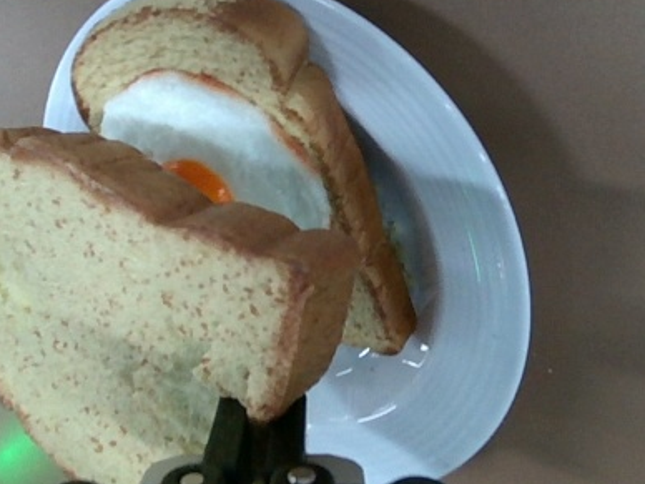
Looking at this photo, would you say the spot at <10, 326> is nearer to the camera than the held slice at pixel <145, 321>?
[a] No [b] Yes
[a] No

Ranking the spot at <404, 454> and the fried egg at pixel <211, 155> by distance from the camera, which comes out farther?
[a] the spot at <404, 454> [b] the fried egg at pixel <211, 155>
[a] the spot at <404, 454>

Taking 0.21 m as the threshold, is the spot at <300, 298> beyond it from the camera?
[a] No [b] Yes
[a] No

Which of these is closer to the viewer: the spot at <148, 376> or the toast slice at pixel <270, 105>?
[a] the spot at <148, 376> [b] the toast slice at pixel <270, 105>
[a] the spot at <148, 376>

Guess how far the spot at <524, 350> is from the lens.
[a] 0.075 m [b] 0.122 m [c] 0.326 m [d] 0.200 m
[d] 0.200 m

